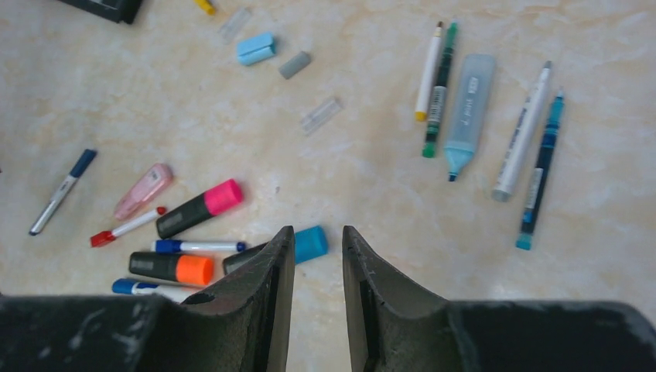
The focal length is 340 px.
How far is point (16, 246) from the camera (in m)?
0.448
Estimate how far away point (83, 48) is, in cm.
45.8
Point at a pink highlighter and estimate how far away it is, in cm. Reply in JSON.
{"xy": [155, 180], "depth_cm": 35.9}
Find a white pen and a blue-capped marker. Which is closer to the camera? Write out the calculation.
White pen: at (534, 104), depth ≈ 24.5 cm
Blue-capped marker: at (87, 156), depth ≈ 41.1 cm
Comparison: 24.5 < 41.1
Closer: white pen
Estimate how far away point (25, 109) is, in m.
0.485
